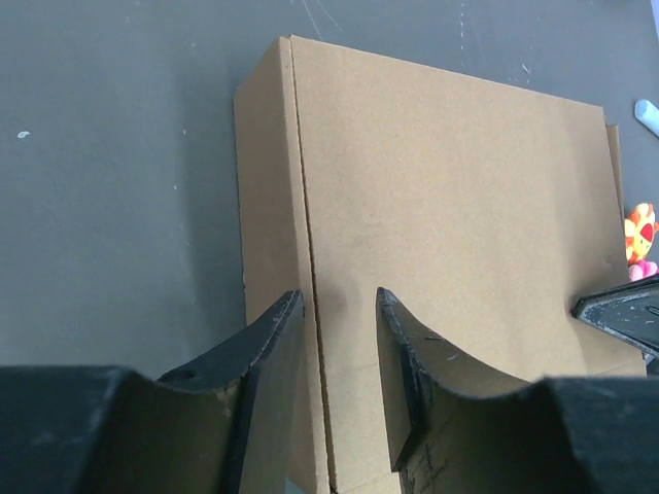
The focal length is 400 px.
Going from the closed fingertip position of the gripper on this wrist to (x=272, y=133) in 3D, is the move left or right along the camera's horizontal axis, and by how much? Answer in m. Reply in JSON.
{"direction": "left", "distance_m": 0.027}

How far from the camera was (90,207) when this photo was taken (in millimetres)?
169

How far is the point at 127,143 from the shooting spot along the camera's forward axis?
17.9 centimetres

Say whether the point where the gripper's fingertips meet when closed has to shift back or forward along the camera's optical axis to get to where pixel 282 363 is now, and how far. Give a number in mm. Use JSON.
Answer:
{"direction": "back", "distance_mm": 50}

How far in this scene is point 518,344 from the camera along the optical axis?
217 mm

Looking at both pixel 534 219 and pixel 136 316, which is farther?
pixel 534 219

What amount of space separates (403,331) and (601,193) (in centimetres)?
25.3

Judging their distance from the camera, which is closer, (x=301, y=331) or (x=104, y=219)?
(x=301, y=331)

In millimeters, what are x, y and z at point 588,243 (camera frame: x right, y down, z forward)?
(168, -3, 264)

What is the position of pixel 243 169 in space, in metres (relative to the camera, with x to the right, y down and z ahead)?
(-0.045, -0.038, 0.197)

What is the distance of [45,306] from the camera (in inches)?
6.22

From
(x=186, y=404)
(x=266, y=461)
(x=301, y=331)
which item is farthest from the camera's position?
(x=301, y=331)

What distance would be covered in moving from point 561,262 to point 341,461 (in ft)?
0.597

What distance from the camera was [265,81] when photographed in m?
0.171

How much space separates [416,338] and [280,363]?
3.4cm

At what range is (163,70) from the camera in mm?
189

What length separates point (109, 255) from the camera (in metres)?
0.172

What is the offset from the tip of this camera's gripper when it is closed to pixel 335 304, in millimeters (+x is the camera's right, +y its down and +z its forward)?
(-1, 3, 10)

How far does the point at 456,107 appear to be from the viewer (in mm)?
209

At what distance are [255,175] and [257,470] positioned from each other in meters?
0.135

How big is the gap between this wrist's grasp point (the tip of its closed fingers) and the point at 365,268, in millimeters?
25

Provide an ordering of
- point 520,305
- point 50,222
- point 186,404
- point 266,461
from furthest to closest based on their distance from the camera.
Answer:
point 520,305
point 50,222
point 266,461
point 186,404

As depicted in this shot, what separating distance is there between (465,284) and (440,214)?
38mm

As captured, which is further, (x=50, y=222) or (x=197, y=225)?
(x=197, y=225)

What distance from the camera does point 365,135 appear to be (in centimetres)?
17.6

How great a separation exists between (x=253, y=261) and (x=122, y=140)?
0.261 feet

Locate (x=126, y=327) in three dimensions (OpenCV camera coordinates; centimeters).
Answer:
(-9.0, 3.5, 17.3)
